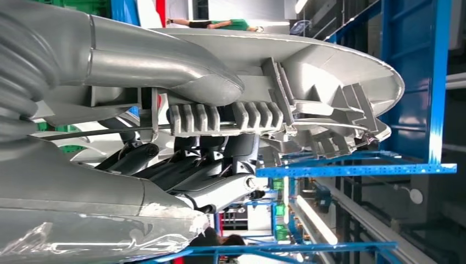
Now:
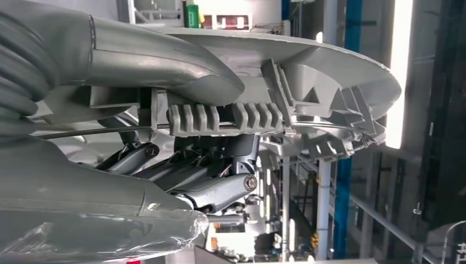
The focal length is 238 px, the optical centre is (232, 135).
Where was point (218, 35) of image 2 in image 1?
[217, 35]
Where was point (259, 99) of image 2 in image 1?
[259, 98]
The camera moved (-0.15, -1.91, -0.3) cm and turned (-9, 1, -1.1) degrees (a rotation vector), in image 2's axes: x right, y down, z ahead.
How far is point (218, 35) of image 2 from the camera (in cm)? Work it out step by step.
Same point in image 1: (217, 35)
Lens distortion: small
Corrected for the turn = (217, 35) rotated by (9, -1, 1.1) degrees = (214, -13)
Parallax in y = -13 - 35 = -48 px
Pixels from centre = -13 - 135 = -148 px
Depth = (focal length × move down - pixels from centre × move ahead) / parallax = (238 × (-1.91) - (-148) × (-0.3)) / (-48) = (-454.58 - 44.4) / (-48) = -498.98 / (-48) = 10.4 cm
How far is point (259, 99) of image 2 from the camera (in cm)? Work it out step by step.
Same point in image 1: (259, 98)
Lens distortion: small
Corrected for the turn = (259, 98) rotated by (9, -1, 1.1) degrees = (257, 59)
Parallax in y = 59 - 99 = -40 px
Pixels from centre = 59 - 135 = -76 px
Depth = (focal length × move down - pixels from centre × move ahead) / parallax = (238 × (-1.91) - (-76) × (-0.3)) / (-40) = (-454.58 - 22.8) / (-40) = -477.38 / (-40) = 11.9 cm
